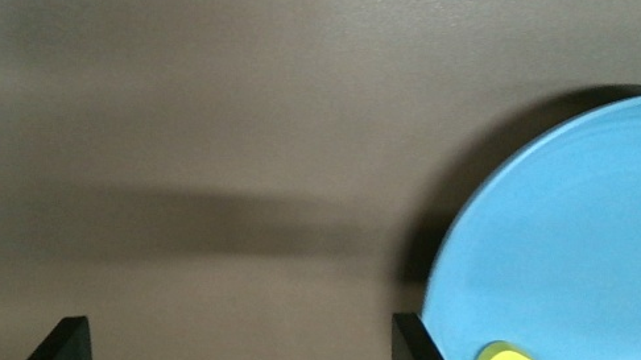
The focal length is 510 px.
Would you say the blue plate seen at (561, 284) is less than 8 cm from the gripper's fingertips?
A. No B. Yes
A
